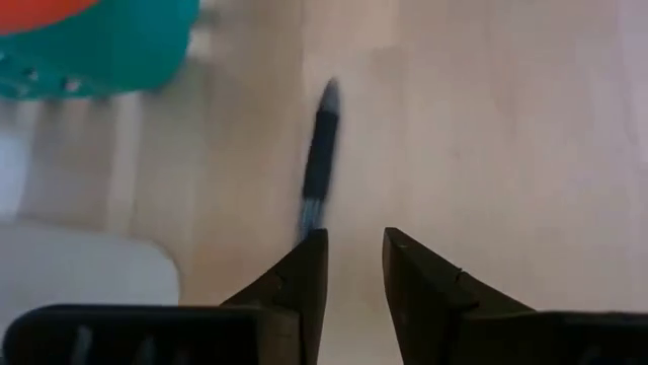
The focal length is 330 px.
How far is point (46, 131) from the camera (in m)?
0.168
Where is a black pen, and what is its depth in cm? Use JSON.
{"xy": [327, 117], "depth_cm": 15.1}
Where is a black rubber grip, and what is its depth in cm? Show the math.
Position in the image: (322, 143)
Endpoints: (314, 198), (328, 112)
Size in the image = √((328 − 314)² + (198 − 112)²) = 87 px
Actual size ≈ 4.0 cm
Distance = focal length × actual size ÷ size in the image = 330 × 4.0 ÷ 87 = 15.2 cm
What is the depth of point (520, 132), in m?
0.141
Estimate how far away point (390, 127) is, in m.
0.148
